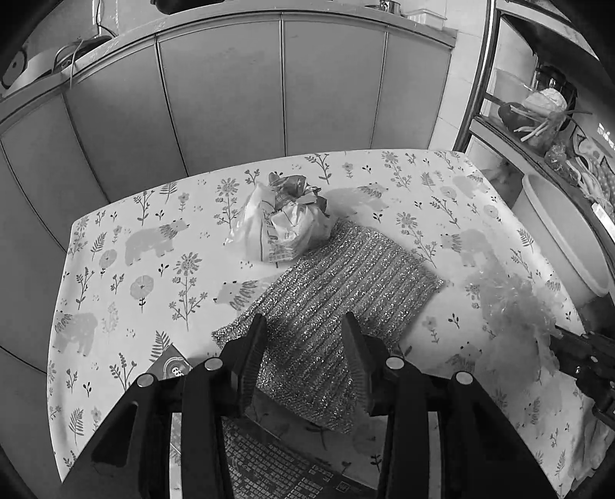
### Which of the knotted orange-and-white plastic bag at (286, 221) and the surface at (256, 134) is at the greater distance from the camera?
The surface at (256, 134)

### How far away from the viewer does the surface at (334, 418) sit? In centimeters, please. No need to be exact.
10 cm

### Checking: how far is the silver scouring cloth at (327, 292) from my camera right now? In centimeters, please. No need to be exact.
14 cm

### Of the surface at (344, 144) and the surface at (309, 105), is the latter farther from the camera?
No

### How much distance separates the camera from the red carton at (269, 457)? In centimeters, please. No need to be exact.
7 cm

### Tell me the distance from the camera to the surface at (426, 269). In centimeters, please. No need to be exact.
16 cm

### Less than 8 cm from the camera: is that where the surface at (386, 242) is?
No

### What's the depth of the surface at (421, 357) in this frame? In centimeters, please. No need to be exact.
12 cm

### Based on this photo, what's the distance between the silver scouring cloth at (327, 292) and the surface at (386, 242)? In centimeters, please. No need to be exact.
6 cm

